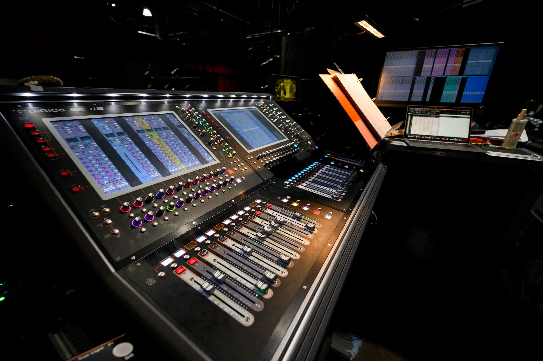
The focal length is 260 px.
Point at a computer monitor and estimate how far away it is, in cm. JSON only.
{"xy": [436, 75], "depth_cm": 122.7}
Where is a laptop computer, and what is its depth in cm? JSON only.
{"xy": [439, 128], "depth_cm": 103.7}
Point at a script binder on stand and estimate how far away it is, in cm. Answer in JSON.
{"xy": [359, 107], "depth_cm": 84.9}
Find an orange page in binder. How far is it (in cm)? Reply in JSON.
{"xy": [349, 109], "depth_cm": 79.8}
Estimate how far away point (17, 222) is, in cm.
52.1
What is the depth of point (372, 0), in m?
1.709
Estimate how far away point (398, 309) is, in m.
0.982
